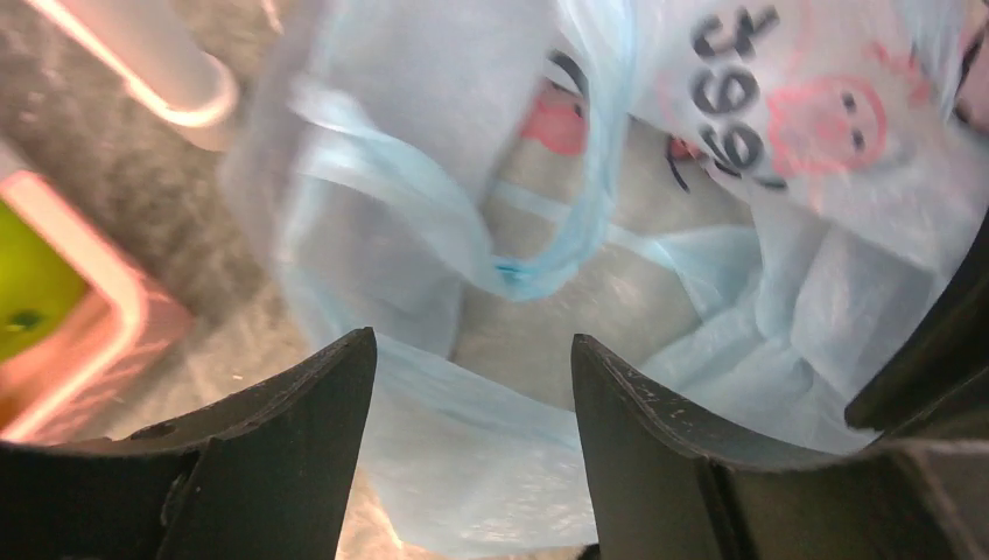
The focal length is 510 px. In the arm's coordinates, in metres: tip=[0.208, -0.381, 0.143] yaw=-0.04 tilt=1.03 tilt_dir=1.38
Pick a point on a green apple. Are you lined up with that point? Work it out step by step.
Green apple: pixel (42, 288)
Where the gripper would land if lowered vertically: (425, 342)
Gap right in the image ≈ -0.152 m
Gap up in the image ≈ 0.019 m
Image right, in the arm's axes = (cos(yaw), sin(yaw)) = (cos(-0.04), sin(-0.04)) = (0.999, -0.040)
Image up, in the arm's axes = (-sin(yaw), cos(yaw)) = (0.040, 0.999)
Move = gap right × image right + gap up × image up = -0.152 × (0.999, -0.040) + 0.019 × (0.040, 0.999) = (-0.151, 0.025) m
Target = tip + move = (0.208, -0.381) + (-0.151, 0.025) = (0.057, -0.356) m
Length of the move = √((-0.151)² + 0.025²) = 0.153 m
Lined up (within 0.02 m)? 0.153 ≥ 0.02, so no
